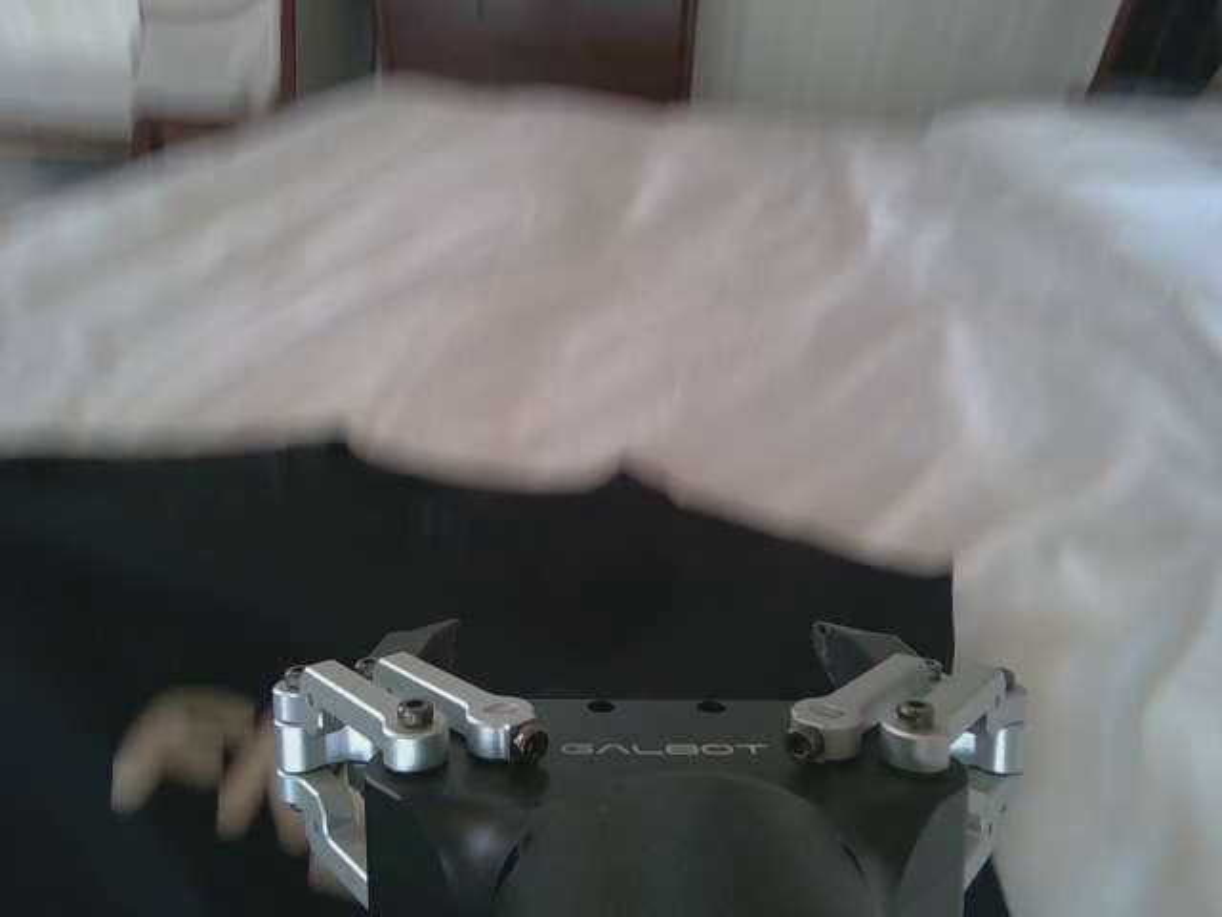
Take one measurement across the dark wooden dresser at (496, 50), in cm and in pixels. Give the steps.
True size: about 112.9 cm
Opposite edges: (380, 50), (692, 50)
Size in pixels = 692 - 380 = 312 px
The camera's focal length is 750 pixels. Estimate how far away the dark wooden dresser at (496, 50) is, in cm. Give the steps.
Depth = focal length * true size / size in pixels = 750 * 112.9 / 312 = 271.4 cm
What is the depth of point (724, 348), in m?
0.552
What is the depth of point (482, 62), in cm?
269.5
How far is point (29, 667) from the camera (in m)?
0.280
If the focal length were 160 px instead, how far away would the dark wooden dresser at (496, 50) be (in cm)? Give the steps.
Depth = focal length * true size / size in pixels = 160 * 112.9 / 312 = 57.9 cm
